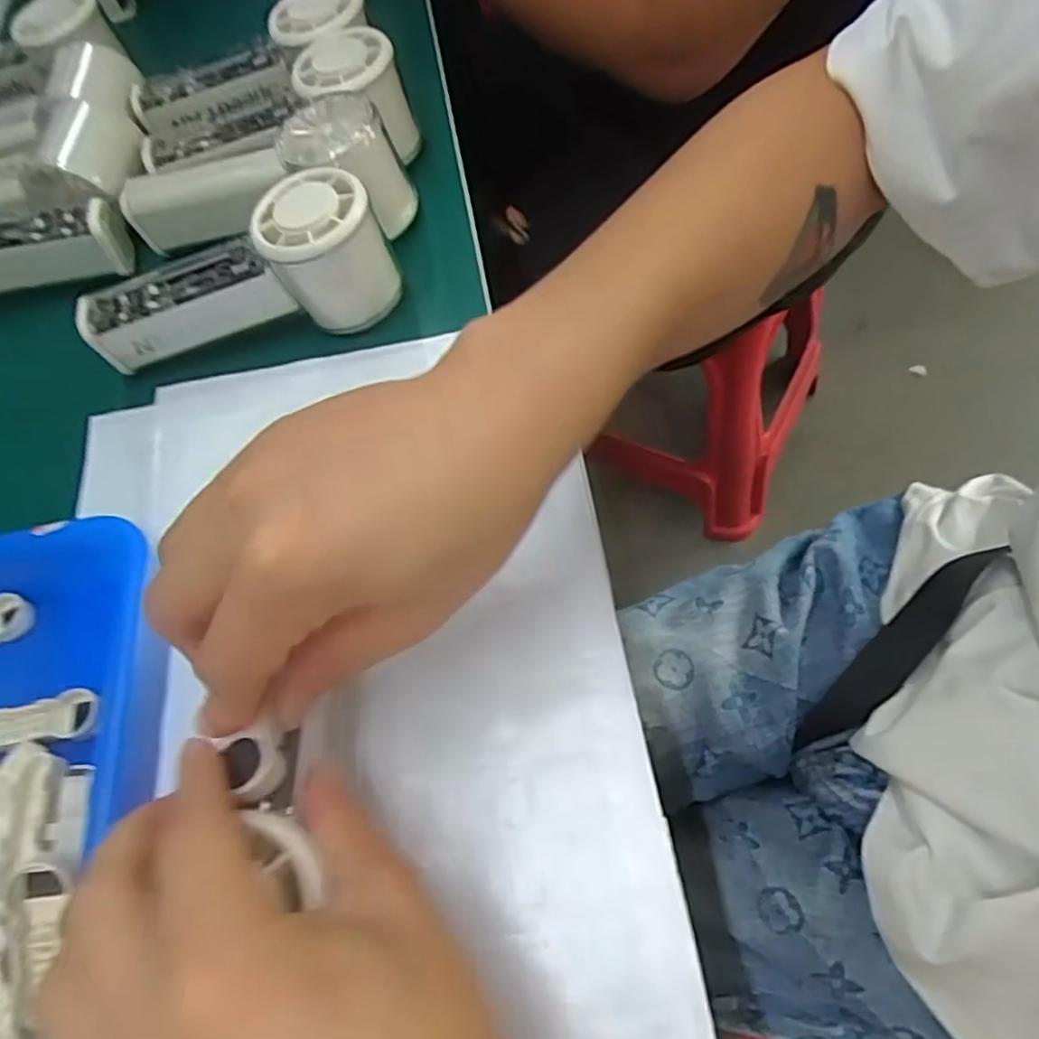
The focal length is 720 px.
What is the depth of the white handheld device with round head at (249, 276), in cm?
36.5
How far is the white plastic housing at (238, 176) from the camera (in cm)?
39.3
